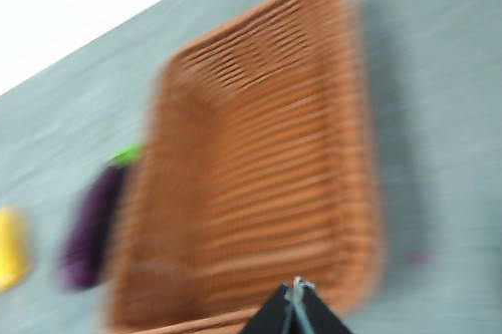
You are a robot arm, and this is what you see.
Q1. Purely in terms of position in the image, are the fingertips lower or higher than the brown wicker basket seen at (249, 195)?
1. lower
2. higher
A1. 1

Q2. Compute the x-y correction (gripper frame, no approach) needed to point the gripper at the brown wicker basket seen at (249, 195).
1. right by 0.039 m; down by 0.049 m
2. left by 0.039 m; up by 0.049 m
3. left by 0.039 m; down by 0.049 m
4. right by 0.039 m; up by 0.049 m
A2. 3

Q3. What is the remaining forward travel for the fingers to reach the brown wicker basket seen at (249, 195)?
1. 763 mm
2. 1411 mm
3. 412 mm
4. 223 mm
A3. 4

